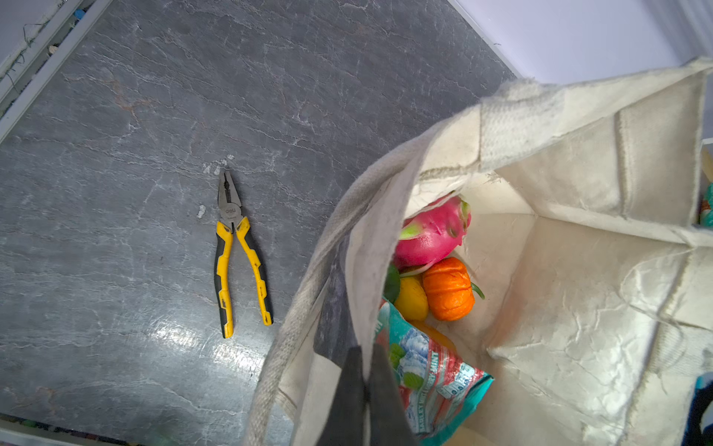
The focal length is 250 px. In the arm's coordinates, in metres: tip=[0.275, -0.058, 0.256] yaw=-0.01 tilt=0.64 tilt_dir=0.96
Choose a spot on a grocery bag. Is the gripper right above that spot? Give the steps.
Grocery bag: pixel (571, 185)
Going straight down, the gripper lands at: (358, 364)
Offset right in the picture ≈ 0.173 m
Offset up in the picture ≈ 0.079 m
Picture right, in the arm's axes = (cos(yaw), sin(yaw)) = (cos(-0.01), sin(-0.01)) = (1.000, -0.010)
Picture up, in the arm's axes = (-sin(yaw), cos(yaw)) = (0.010, 1.000)
Move = offset right * picture right + offset up * picture up = 0.173 * (1.000, -0.010) + 0.079 * (0.010, 1.000) = (0.174, 0.077) m
New position = tip + move = (0.275, -0.058) + (0.174, 0.077) = (0.449, 0.019) m
Length of the move = sqrt(0.174^2 + 0.077^2) = 0.190 m
Lined up (within 0.02 m)? 0.190 >= 0.02, so no
